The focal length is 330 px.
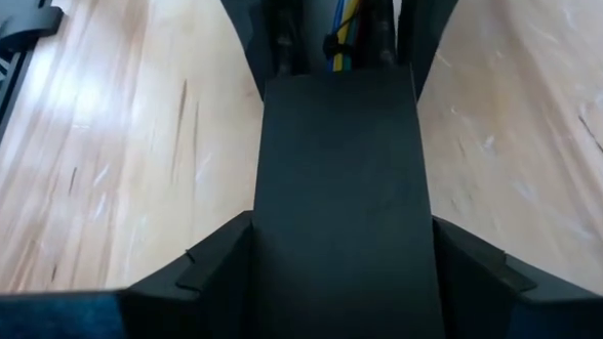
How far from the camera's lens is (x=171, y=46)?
208mm

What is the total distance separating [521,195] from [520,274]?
0.228 feet

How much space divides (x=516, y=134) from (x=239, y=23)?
117 mm

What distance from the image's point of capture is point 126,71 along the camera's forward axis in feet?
0.681

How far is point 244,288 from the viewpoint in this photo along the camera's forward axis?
0.082 meters

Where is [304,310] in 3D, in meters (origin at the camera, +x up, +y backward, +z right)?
(-0.033, -0.077, 0.001)

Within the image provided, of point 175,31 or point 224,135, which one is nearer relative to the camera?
point 224,135

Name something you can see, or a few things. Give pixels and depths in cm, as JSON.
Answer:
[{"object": "cover", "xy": [257, 222], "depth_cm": 9.1}]

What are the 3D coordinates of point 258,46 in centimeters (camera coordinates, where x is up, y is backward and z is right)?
(4.5, -12.2, -1.6)

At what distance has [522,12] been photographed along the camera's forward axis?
15.6 cm

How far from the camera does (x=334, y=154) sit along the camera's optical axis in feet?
0.304

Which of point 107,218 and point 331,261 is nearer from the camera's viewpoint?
point 331,261

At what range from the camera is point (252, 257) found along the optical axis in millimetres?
86

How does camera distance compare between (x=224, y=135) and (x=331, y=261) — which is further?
(x=224, y=135)

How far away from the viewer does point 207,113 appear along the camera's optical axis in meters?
0.176

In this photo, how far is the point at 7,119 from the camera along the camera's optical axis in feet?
0.706

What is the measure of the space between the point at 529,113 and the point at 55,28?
1.005 ft

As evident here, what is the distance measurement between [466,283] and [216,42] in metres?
0.184
